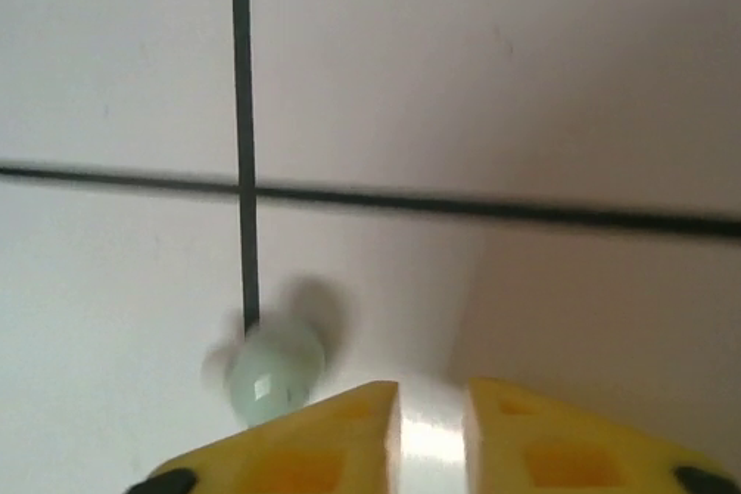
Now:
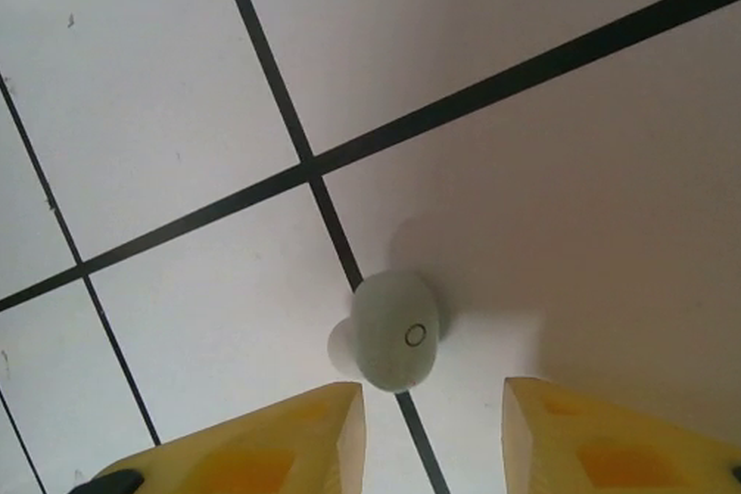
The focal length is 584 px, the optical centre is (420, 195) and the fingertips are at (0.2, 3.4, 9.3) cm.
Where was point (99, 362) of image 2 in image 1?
out of view
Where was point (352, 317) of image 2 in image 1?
[239, 352]
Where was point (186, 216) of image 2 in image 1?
[91, 173]
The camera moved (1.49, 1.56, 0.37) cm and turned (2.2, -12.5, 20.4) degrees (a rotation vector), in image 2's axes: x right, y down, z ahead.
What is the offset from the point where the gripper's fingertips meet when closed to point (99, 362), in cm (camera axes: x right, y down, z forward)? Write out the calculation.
Same point in image 1: out of view, so can't triangulate
Depth ~ 17.9 cm
Right of the camera ~ -10.0 cm
Down from the camera ~ 5.2 cm
From the fingertips = (right, down, depth) - fingertips = (-10.0, 5.2, 17.9) - (0.2, 3.4, 9.3) = (-10.2, 1.8, 8.6) cm
If I closed now, would that point be between the fingertips? no
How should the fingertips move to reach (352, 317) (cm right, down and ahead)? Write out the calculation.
Same point in image 1: (239, 352)
Lens distortion: small
Without the rotation = (239, 352) rotated by (-2.2, 12.5, -20.4) degrees = (436, 401)
Parallax in x = 436 - 352 = 84 px
Pixels from centre = 436 - 420 = 16 px
Depth = (focal length * move right - pixels from centre * move ahead) / parallax = (584 * 1.49 - 16 * 0.37) / 84 = (870.16 - 5.92) / 84 = 864.24 / 84 = 10.3 cm
Right of the camera = (x - centre x) * depth / focal length = (352 - 420) * 10.3 / 584 = -1.2 cm
Down from the camera = (y - centre y) * depth / focal length = (317 - 195) * 10.3 / 584 = 2.2 cm
From the fingertips = (right, down, depth) - fingertips = (-1.2, 2.2, 10.3) - (0.2, 3.4, 9.3) = (-1.4, -1.2, 1.0) cm
If I closed now, would that point be between the fingertips? maybe
